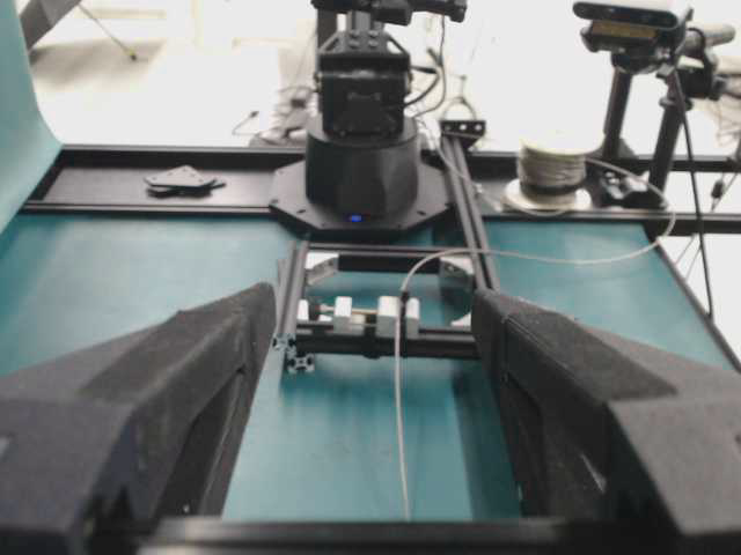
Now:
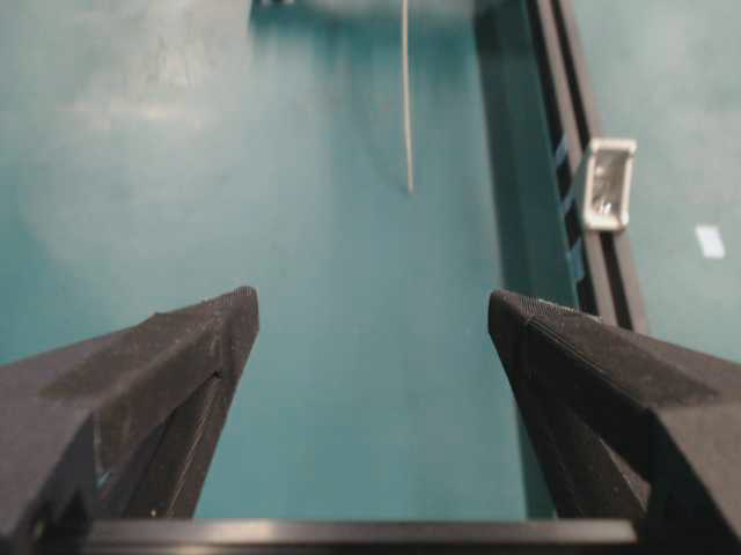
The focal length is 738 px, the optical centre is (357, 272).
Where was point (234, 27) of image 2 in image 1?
[268, 396]
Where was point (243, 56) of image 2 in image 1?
[275, 419]
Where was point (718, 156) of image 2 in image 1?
hidden
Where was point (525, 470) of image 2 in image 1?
out of view
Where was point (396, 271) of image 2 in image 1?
out of view
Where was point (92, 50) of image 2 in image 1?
hidden
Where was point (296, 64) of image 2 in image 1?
[316, 424]
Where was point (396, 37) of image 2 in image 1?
[393, 399]
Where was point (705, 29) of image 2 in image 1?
hidden
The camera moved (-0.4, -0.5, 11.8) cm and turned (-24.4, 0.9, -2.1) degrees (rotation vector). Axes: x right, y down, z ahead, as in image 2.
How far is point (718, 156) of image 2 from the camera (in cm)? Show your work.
In image 1: hidden, so can't triangulate
Depth by eye ≈ 39.2 cm
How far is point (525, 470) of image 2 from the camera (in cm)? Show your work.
In image 1: out of view, so can't triangulate
Depth by eye ≈ 28.9 cm
